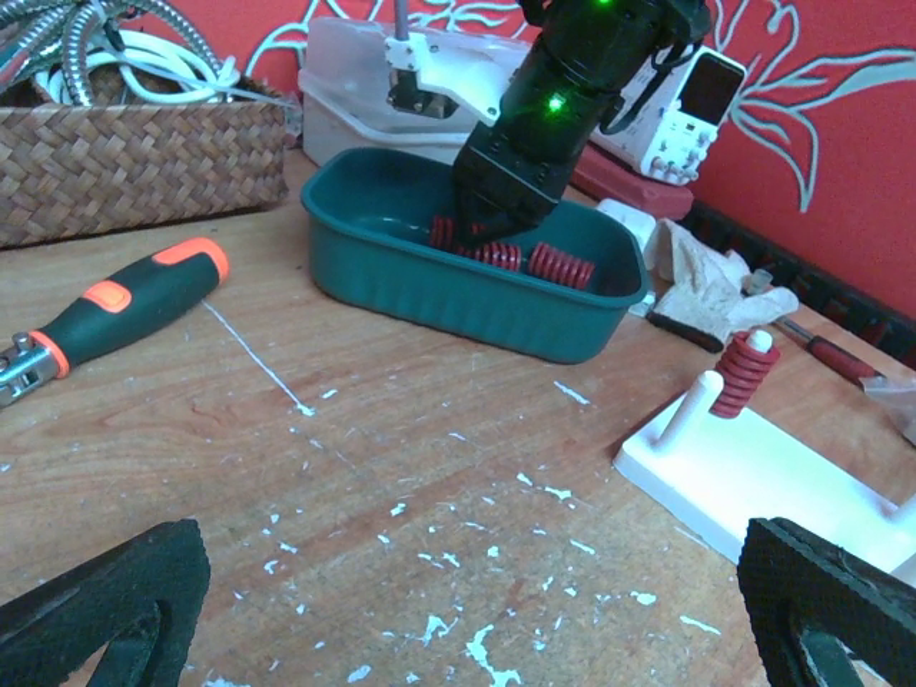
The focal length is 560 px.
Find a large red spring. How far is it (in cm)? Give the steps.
Location: (742, 364)
Edges: (712, 413), (755, 349)
Size in the image = sqrt((755 - 712)^2 + (413 - 349)^2) = 77 px
Real size: about 5.0 cm
Depth = focal length * real size / size in the image = 560 * 5.0 / 77 = 36.4 cm
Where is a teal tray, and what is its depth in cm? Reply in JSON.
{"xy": [374, 201], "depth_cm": 48.2}
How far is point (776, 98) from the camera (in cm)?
65.8
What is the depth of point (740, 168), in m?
0.71
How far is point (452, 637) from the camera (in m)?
0.23
